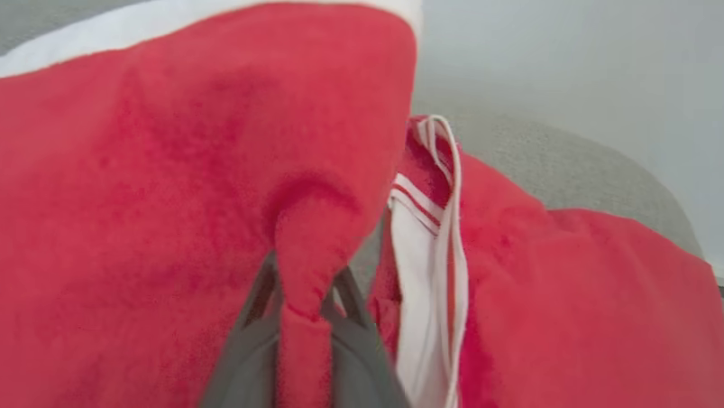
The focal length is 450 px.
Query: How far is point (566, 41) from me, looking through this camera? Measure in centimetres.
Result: approx. 37.7 cm
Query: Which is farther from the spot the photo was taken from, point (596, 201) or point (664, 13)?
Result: point (664, 13)
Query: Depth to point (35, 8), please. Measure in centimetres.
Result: approx. 22.3 cm
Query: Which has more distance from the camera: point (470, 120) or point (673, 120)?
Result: point (673, 120)
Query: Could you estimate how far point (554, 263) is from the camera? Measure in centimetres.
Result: approx. 22.2 cm
